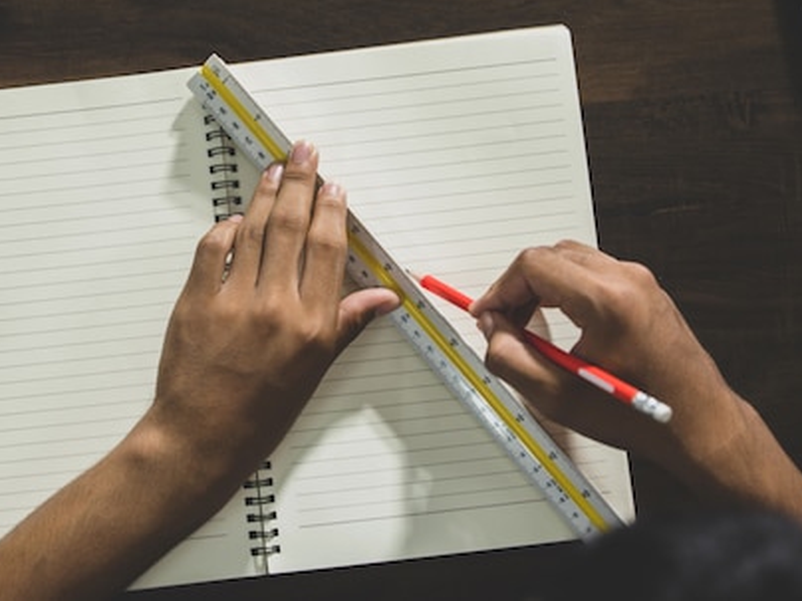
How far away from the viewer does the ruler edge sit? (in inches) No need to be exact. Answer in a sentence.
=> Measured from the camera, the ruler edge is 33 in away.
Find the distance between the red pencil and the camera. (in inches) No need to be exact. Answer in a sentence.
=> The distance between the lens and the red pencil is 31 in.
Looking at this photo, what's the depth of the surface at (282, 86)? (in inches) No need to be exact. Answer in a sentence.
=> The depth of the surface at (282, 86) is 34 in.
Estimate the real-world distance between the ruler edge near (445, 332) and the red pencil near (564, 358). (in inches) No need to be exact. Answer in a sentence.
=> Measured in 3D, the distance from the ruler edge near (445, 332) to the red pencil near (564, 358) is 3 in.
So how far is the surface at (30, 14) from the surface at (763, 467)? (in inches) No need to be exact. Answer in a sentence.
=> The surface at (30, 14) and the surface at (763, 467) sit about 17 in from each other.
